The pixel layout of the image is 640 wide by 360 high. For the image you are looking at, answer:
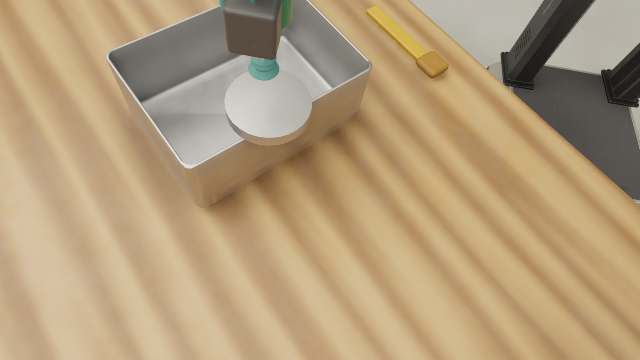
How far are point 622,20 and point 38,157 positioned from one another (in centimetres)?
240.0

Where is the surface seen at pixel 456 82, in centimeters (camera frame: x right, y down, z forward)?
(18.0, -12.8, 57.4)

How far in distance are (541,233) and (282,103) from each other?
32.0cm

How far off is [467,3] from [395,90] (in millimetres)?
1651

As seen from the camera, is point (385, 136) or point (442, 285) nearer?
point (442, 285)

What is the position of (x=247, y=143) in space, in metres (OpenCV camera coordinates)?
(-0.067, -0.034, 0.404)

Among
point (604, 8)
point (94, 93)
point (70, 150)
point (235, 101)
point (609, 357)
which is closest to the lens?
point (235, 101)

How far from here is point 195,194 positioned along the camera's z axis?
0.423 m

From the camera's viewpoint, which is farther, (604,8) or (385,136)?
(604,8)

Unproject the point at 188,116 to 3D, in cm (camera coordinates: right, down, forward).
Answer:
(-15.2, -7.3, 50.4)

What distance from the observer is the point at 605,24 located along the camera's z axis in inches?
78.15

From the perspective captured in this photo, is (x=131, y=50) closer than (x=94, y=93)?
Yes

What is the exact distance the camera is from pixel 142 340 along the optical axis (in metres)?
0.392

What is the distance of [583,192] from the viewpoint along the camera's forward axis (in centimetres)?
51.4

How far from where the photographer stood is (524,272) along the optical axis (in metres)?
0.460

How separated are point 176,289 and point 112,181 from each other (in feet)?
0.455

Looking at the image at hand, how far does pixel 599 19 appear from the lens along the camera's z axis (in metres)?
1.997

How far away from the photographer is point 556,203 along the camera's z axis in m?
0.503

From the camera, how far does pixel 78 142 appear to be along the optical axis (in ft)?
1.564

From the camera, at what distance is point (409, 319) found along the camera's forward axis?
42.5 centimetres

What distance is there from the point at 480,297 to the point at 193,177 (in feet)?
1.003

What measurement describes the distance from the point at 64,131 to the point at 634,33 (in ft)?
7.707

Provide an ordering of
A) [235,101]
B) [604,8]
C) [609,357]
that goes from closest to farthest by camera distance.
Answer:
[235,101]
[609,357]
[604,8]
